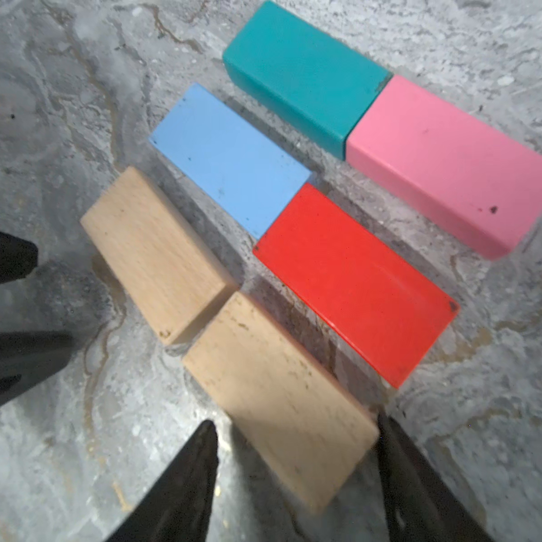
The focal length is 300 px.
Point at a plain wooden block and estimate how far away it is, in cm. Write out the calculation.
Position in the image: (178, 283)
Edges: (121, 283), (191, 227)
Size in pixels = √((191 − 121)² + (283 − 227)²) = 90 px
Physical size ≈ 2.9 cm
Distance from the camera = focal length × physical size / size in pixels = 300 × 2.9 / 90 = 9.7 cm
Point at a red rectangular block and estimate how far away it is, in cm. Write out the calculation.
Position in the image: (380, 303)
Edges: (274, 222), (429, 347)
Size in pixels = √((429 − 274)² + (347 − 222)²) = 199 px
Physical size ≈ 5.9 cm
Distance from the camera = focal length × physical size / size in pixels = 300 × 5.9 / 199 = 8.9 cm
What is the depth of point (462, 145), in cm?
9.4
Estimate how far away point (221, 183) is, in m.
0.106
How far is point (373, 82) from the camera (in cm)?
10.2
